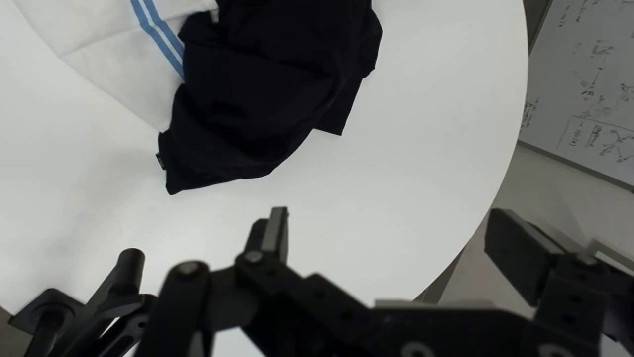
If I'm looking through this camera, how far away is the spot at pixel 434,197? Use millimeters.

Somewhere near 687 millimeters.

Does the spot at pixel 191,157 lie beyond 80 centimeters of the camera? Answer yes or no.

no

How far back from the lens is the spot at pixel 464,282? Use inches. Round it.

I'd estimate 64 inches.

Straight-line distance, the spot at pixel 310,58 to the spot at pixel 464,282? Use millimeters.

About 1475 millimeters, straight-line.

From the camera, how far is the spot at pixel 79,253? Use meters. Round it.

I'd estimate 0.55 meters.

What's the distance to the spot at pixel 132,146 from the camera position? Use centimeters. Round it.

The spot at pixel 132,146 sits about 50 centimeters away.

